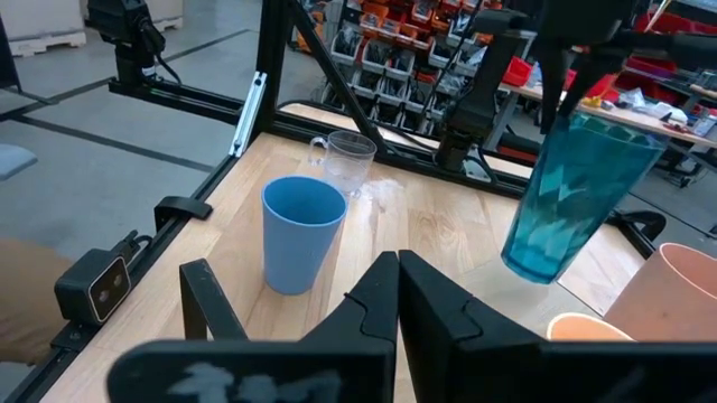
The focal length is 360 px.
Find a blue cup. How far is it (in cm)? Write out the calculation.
Pixel: (305, 203)
Endpoints: (304, 177), (304, 291)
Size in pixels = 291 − 177 = 114 px
Physical size ≈ 11.9 cm
Depth = focal length × physical size / size in pixels = 360 × 11.9 / 114 = 37.6 cm
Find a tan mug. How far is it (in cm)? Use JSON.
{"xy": [663, 309], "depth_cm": 27.8}
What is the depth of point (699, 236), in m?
2.862
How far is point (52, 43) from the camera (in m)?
2.690
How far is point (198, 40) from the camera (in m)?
3.760
